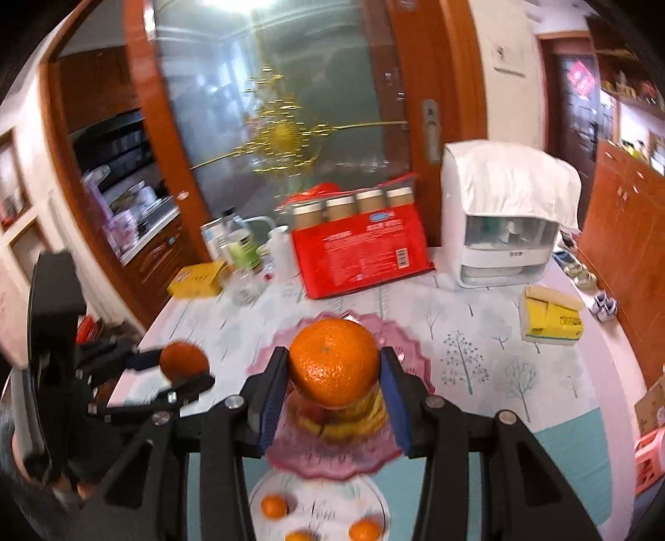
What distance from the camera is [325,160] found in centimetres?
57.1

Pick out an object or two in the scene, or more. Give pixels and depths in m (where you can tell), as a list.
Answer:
- clear plate (374, 495)
- bright orange (334, 362): 0.105 m
- yellow tissue pack (550, 320): 0.326 m

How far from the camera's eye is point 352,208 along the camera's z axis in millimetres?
497

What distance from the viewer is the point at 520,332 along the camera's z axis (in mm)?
385

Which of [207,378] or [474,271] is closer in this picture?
[207,378]

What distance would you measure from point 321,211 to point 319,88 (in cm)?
30.8

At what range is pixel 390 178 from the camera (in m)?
0.597

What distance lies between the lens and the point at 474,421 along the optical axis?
0.068m

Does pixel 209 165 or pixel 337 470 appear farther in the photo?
pixel 209 165

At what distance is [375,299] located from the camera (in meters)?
0.535

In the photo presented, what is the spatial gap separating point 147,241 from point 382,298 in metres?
1.466

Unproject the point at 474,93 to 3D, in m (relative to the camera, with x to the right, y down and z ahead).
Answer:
(0.303, -0.415, 0.365)

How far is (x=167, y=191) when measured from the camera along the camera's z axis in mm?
1592

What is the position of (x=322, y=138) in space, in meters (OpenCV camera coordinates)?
(-0.026, -0.354, 0.534)

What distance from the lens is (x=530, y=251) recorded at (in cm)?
39.2

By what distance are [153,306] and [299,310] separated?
4.020 feet

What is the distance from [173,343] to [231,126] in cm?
60.4
